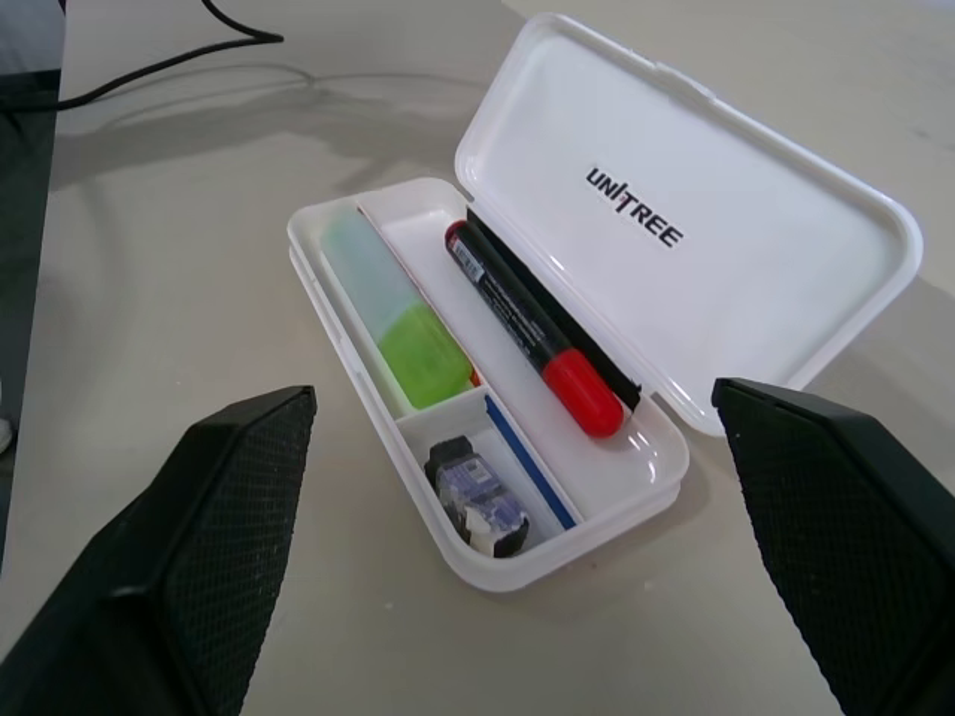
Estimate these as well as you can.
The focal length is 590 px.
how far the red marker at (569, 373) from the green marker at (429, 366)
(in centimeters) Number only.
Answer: 5.6
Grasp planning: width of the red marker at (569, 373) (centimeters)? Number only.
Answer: 1.7
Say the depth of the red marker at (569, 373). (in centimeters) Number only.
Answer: 22.8
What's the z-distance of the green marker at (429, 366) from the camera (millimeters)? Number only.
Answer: 239
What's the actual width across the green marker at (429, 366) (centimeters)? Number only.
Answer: 2.7
